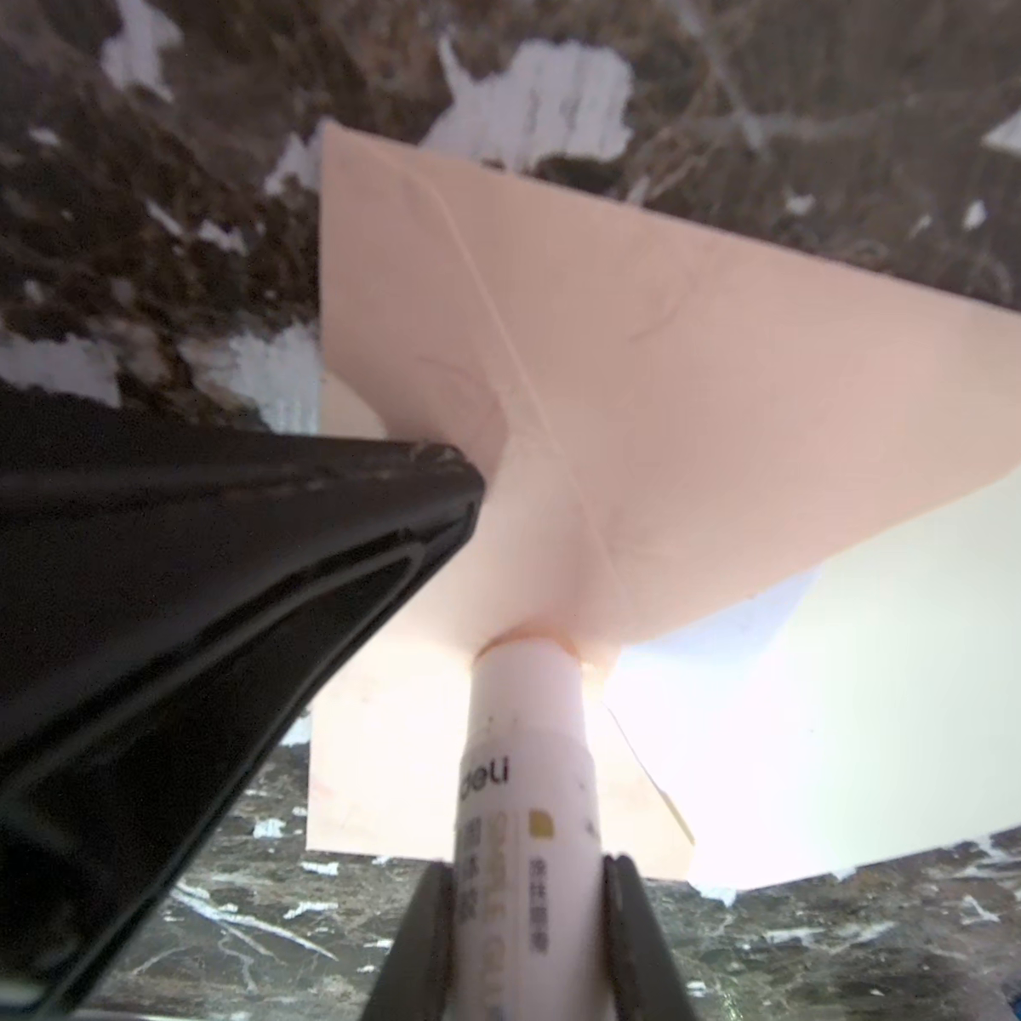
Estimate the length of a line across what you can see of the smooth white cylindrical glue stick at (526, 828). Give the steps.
Actual size ≈ 2.3 cm
Edges: (455, 828), (600, 828)
Apparent size = 600 − 455 = 145 px
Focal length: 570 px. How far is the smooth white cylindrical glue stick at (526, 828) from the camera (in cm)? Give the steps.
Distance = focal length × actual size / apparent size = 570 × 2.3 / 145 = 9.0 cm
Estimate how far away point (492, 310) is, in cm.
8.0
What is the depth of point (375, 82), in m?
0.067
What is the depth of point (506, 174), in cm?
7.2
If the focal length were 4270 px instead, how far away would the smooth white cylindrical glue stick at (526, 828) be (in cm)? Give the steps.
Distance = focal length × actual size / apparent size = 4270 × 2.3 / 145 = 67.7 cm
